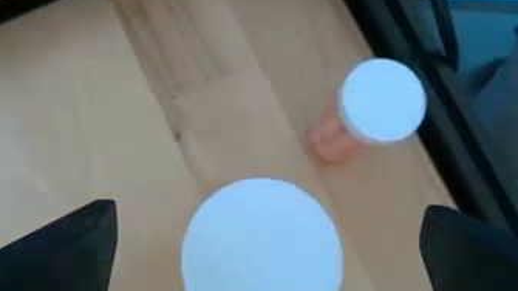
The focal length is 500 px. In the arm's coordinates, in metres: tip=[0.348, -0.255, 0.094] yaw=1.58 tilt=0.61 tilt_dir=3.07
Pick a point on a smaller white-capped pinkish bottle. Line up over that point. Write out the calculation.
Smaller white-capped pinkish bottle: at (368, 112)
Where the gripper would land: (256, 237)
Offset right in the picture ~ 0.035 m
Offset up in the picture ~ 0.038 m
Picture right, in the arm's axes = (cos(yaw), sin(yaw)) = (cos(1.58), sin(1.58)) = (-0.009, 1.000)
Picture up, in the arm's axes = (-sin(yaw), cos(yaw)) = (-1.000, -0.009)
Move = offset right * picture right + offset up * picture up = 0.035 * (-0.009, 1.000) + 0.038 * (-1.000, -0.009) = (-0.038, 0.035) m
Goal = tip + move = (0.348, -0.255) + (-0.038, 0.035) = (0.310, -0.220) m
Distance to move = sqrt((-0.038)**2 + 0.035**2) = 0.052 m
Lined up to begin with (within 0.02 m)? 0.052 >= 0.02, so no
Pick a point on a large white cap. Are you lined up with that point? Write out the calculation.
Large white cap: at (262, 259)
Where the gripper would land: (256, 237)
Offset right in the picture ~ 0.002 m
Offset up in the picture ~ -0.006 m
Picture right, in the arm's axes = (cos(yaw), sin(yaw)) = (cos(1.58), sin(1.58)) = (-0.009, 1.000)
Picture up, in the arm's axes = (-sin(yaw), cos(yaw)) = (-1.000, -0.009)
Move = offset right * picture right + offset up * picture up = 0.002 * (-0.009, 1.000) + (-0.006) * (-1.000, -0.009) = (0.006, 0.002) m
Goal = tip + move = (0.348, -0.255) + (0.006, 0.002) = (0.354, -0.253) m
Distance to move = sqrt(0.006**2 + 0.002**2) = 0.006 m
Lined up (within 0.02 m)? 0.006 < 0.02, so yes
